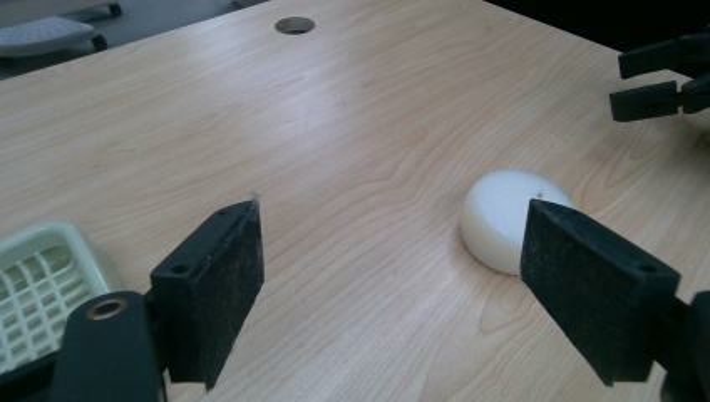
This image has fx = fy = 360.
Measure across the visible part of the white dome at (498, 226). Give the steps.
True span ≈ 6.7 cm
Edge pixels: (474, 255), (541, 176)
Span in the image = √((541 − 474)² + (255 − 176)²) = 104 px
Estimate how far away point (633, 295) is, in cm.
6.4
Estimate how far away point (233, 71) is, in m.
0.376
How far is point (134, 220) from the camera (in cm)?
25.1
